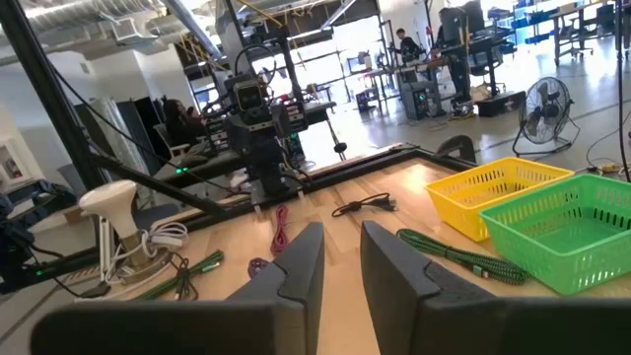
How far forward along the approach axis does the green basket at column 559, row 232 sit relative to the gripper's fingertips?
239 millimeters
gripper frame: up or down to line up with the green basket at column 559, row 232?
Down
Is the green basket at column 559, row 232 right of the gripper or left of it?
Right
